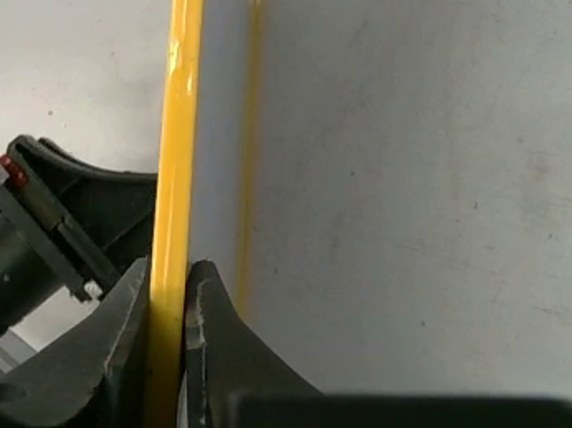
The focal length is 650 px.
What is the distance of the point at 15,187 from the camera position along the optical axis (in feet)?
1.109

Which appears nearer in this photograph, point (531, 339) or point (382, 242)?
point (531, 339)

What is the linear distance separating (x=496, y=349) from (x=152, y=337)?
0.210 m

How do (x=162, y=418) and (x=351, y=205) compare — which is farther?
(x=351, y=205)

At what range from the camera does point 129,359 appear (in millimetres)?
94

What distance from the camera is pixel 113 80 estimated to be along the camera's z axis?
52.8cm

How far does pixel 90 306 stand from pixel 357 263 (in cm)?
25.2

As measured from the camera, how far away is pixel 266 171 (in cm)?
39.3

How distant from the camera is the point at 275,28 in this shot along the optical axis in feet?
1.341

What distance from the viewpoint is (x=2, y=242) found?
0.344 meters

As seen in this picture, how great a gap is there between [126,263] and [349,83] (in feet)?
0.521

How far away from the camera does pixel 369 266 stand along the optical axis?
13.18 inches

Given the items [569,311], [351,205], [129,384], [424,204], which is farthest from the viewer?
[351,205]

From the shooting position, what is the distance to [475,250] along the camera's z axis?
30.0cm

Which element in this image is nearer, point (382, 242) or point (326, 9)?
point (382, 242)

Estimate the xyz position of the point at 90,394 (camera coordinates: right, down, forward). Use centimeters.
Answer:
(-2.3, 2.1, 7.4)

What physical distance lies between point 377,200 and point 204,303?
0.757ft

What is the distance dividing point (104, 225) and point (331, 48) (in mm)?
163

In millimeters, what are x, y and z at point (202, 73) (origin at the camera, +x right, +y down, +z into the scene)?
(-17, -28, 129)

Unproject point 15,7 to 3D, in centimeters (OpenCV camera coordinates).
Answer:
(-30.6, -23.5, 69.8)

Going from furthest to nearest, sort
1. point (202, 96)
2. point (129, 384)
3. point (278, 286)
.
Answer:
point (278, 286)
point (202, 96)
point (129, 384)

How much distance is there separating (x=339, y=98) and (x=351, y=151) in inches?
1.29

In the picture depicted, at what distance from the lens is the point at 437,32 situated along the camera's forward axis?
331 millimetres
